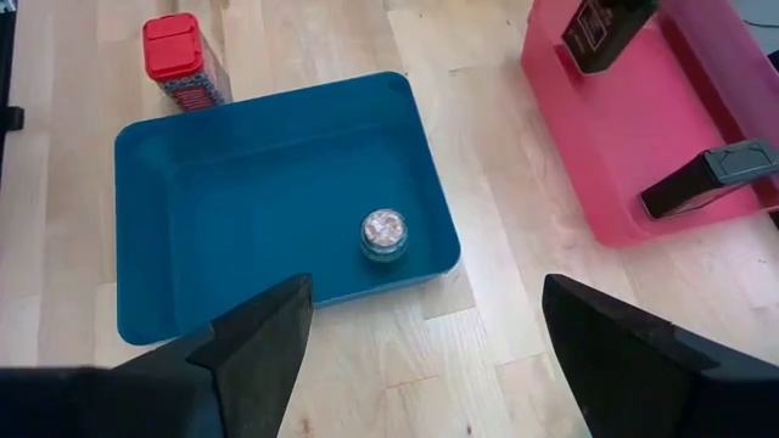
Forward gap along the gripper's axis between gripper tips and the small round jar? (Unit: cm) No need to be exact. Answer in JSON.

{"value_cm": 19}

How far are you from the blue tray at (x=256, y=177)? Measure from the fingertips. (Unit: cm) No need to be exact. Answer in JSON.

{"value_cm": 32}

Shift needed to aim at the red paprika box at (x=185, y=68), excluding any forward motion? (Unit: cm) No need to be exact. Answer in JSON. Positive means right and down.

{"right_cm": -19, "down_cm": -6}

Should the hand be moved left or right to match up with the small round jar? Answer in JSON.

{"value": "left"}

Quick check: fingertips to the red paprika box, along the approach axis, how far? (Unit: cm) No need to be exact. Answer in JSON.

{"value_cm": 26}

